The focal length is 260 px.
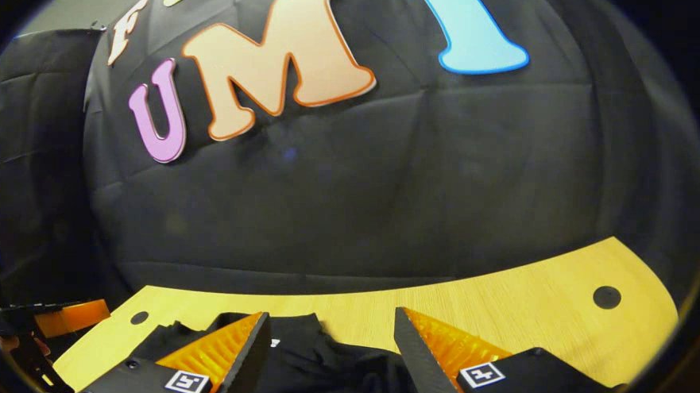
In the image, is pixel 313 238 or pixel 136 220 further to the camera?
pixel 136 220

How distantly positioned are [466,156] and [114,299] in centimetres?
133.3

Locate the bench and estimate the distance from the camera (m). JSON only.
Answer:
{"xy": [538, 314], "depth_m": 0.227}

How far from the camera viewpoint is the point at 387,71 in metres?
0.384

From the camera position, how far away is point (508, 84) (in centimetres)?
33.6

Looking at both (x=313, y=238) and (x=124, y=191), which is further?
(x=124, y=191)

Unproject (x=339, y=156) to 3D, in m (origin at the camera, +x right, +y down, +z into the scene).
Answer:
(-0.016, -0.078, 0.444)

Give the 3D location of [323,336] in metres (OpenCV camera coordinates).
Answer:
(-0.029, 0.191, 0.275)

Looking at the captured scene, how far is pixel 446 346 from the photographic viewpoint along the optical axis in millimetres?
91

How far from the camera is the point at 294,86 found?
16.69 inches

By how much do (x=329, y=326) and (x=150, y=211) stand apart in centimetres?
65.0

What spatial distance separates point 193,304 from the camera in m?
0.410

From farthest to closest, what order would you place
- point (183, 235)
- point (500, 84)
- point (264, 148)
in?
point (183, 235)
point (264, 148)
point (500, 84)

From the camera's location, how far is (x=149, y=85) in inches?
19.66

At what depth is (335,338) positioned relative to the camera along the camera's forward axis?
28.8cm

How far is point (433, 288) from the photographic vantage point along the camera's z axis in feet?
1.153

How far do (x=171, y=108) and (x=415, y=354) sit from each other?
0.700 metres

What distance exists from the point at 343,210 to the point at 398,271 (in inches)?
6.61
